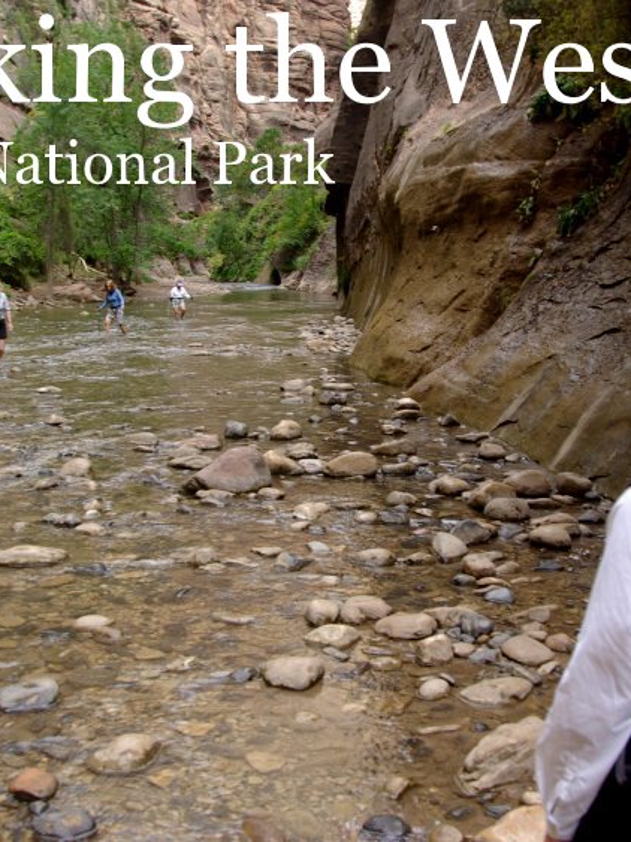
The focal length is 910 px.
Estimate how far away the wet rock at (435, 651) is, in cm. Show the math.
Edge pixels: (416, 649), (454, 649)
Actual size ≈ 17.3 cm
Size in pixels = 454 - 416 = 38 px
Distance from the camera = focal length × actual size / size in pixels = 910 × 17.3 / 38 = 414.3 cm
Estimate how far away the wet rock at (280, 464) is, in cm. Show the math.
Edge pixels: (264, 453), (300, 473)
Actual size ≈ 35.2 cm
Size in pixels = √((300 - 264)² + (473 - 453)²) = 41 px
Distance from the camera = focal length × actual size / size in pixels = 910 × 35.2 / 41 = 781.3 cm
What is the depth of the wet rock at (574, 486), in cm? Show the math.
Edge pixels: (554, 480), (593, 488)
Actual size ≈ 29.9 cm
Size in pixels = √((593 - 554)² + (488 - 480)²) = 40 px
Distance from the camera = focal length × actual size / size in pixels = 910 × 29.9 / 40 = 680.2 cm
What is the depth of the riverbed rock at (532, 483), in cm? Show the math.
Edge pixels: (505, 482), (552, 482)
Actual size ≈ 35.8 cm
Size in pixels = 552 - 505 = 47 px
Distance from the camera = focal length × actual size / size in pixels = 910 × 35.8 / 47 = 693.1 cm
